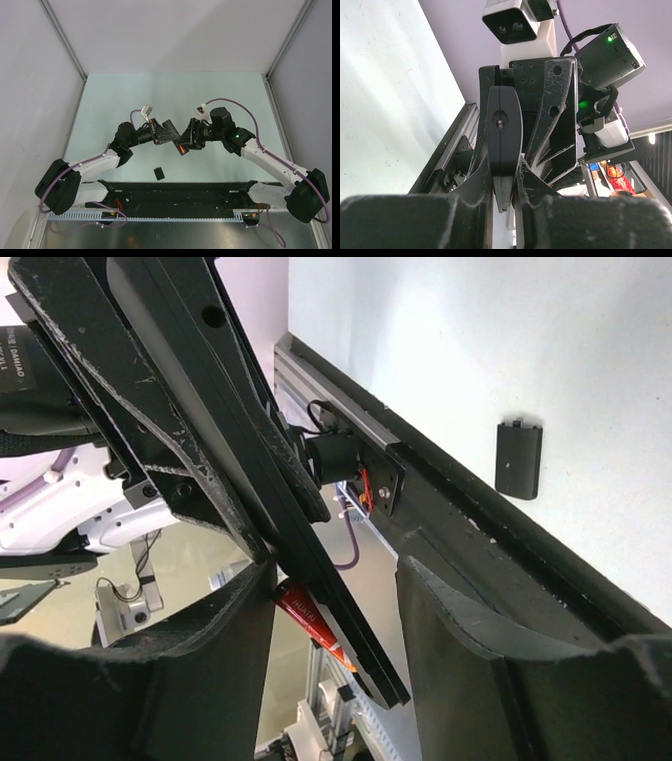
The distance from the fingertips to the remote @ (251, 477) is 2.1 in.
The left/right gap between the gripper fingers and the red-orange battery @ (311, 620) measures 0.3 in to the left.
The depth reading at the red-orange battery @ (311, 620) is 5.4 in.
